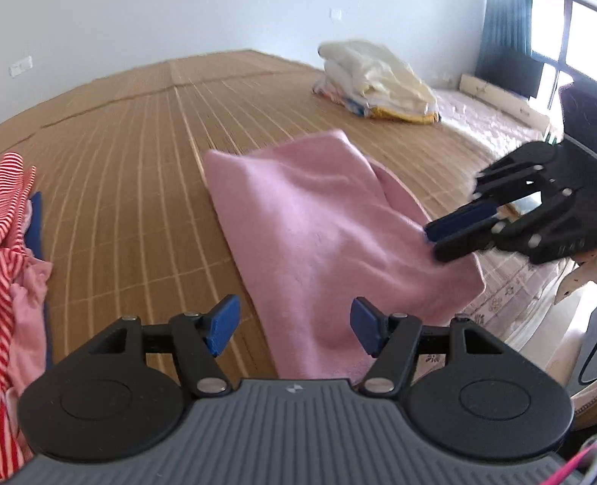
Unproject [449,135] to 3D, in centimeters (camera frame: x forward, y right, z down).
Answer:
(49.0, 30.9, -21.7)

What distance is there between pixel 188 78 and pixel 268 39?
1033 mm

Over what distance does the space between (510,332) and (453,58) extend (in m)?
3.027

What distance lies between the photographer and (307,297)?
0.591ft

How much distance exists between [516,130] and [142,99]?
2.459 metres

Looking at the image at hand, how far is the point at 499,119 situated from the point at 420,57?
891 mm

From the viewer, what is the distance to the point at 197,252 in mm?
244

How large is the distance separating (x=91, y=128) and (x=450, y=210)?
703 millimetres

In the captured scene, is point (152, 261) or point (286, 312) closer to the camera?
point (286, 312)

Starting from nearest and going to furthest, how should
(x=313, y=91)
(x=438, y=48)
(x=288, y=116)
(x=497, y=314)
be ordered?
(x=497, y=314)
(x=288, y=116)
(x=313, y=91)
(x=438, y=48)

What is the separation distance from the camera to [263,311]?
181 mm

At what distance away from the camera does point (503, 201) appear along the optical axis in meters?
0.176

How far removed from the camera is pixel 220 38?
1328mm

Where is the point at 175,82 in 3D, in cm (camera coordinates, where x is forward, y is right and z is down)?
(73.0, -38.9, -50.4)

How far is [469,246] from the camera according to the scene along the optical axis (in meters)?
0.175

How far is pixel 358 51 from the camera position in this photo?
0.516 meters

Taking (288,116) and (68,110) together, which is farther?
(68,110)

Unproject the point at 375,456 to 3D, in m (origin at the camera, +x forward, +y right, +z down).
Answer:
(0.039, 0.014, 0.038)

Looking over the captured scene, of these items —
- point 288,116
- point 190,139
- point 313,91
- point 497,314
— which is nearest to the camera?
point 497,314

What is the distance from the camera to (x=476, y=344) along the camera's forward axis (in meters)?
0.077

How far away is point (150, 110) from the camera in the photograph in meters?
0.526

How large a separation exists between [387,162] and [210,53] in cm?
150.6
